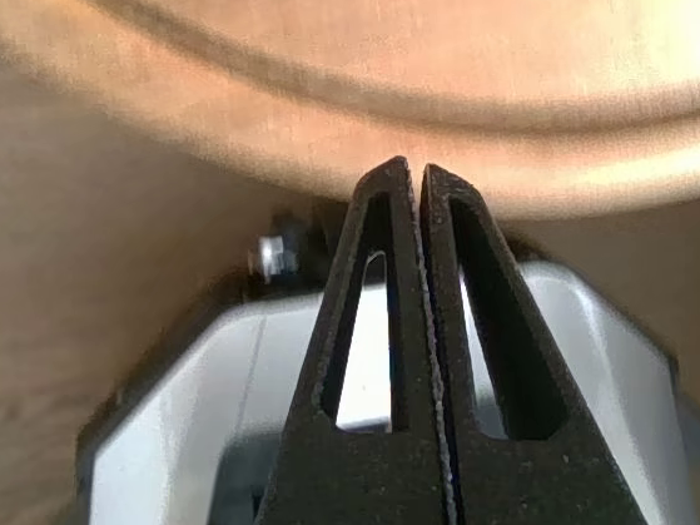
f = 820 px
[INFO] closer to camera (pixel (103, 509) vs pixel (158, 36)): pixel (158, 36)
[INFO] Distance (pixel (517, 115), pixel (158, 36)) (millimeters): 83
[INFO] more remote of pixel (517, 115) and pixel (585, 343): pixel (585, 343)
